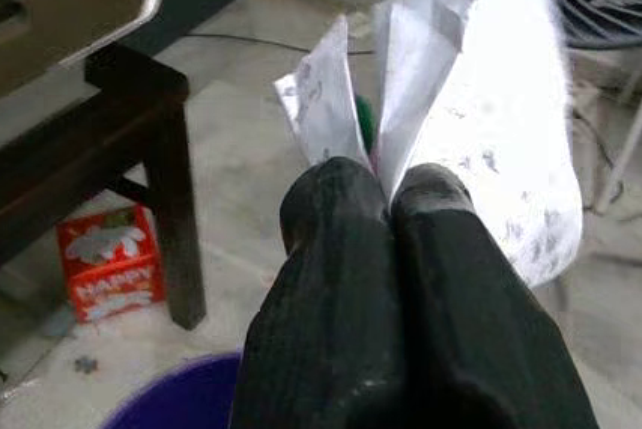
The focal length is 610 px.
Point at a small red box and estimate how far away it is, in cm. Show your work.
Location: (110, 253)
Edge pixels: (100, 214), (121, 310)
Size in pixels = √((121 − 100)² + (310 − 214)²) = 98 px
Actual size ≈ 14.2 cm
Distance from the camera = focal length × actual size / size in pixels = 610 × 14.2 / 98 = 88.4 cm
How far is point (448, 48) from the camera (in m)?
0.102
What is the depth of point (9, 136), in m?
0.521
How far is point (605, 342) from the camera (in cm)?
92.7
